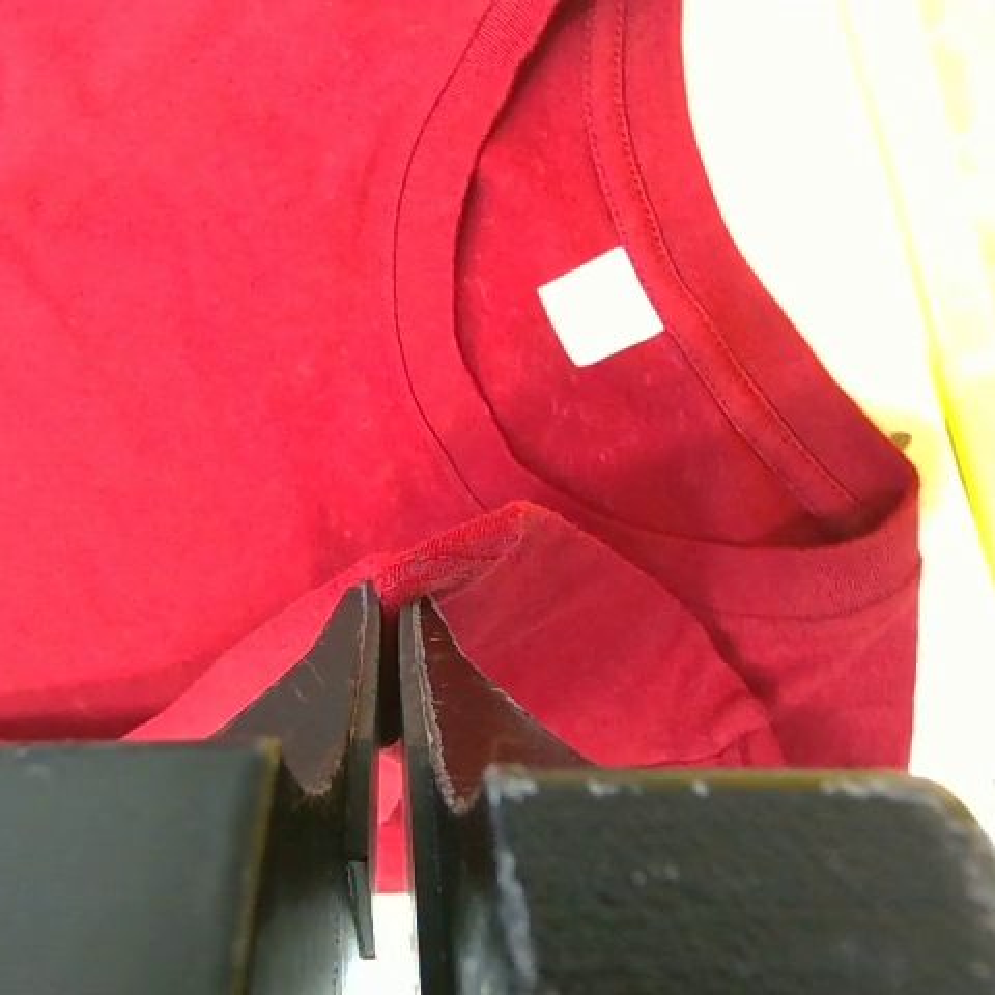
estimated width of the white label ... 2.5 centimetres.
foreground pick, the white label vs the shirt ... The white label.
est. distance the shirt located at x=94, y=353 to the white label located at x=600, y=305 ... 18.5 centimetres.
